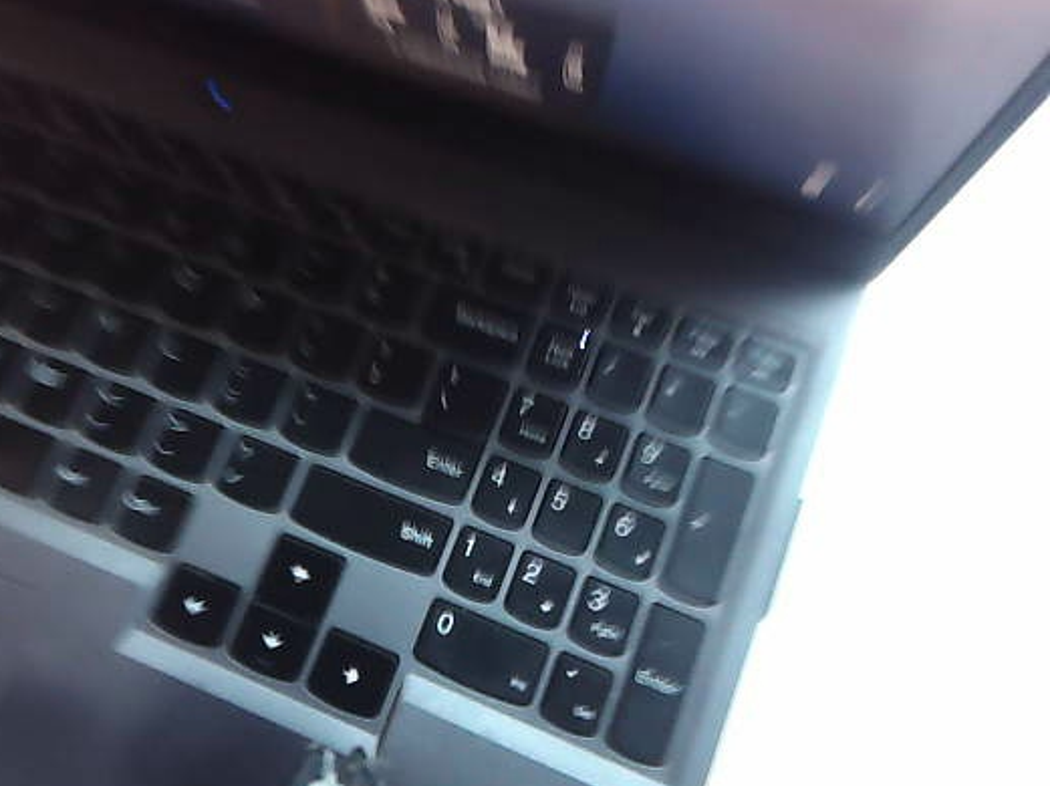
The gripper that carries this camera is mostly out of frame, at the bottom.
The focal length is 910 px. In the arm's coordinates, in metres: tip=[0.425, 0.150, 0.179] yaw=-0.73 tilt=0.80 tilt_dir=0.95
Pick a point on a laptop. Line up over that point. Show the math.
Laptop: at (305, 325)
Going straight down, the gripper lands at: (438, 683)
Offset right in the picture ≈ -0.036 m
Offset up in the picture ≈ 0.088 m
Picture right, in the arm's axes = (cos(yaw), sin(yaw)) = (cos(-0.73), sin(-0.73)) = (0.745, -0.667)
Picture up, in the arm's axes = (-sin(yaw), cos(yaw)) = (0.667, 0.745)
Move = offset right × picture right + offset up × picture up = -0.036 × (0.745, -0.667) + 0.088 × (0.667, 0.745) = (0.032, 0.090) m
Target = tip + move = (0.425, 0.150) + (0.032, 0.090) = (0.457, 0.240) m
Distance to move = √(0.032² + 0.090²) = 0.096 m
Already lined up (within 0.02 m)? 0.096 ≥ 0.02, so no
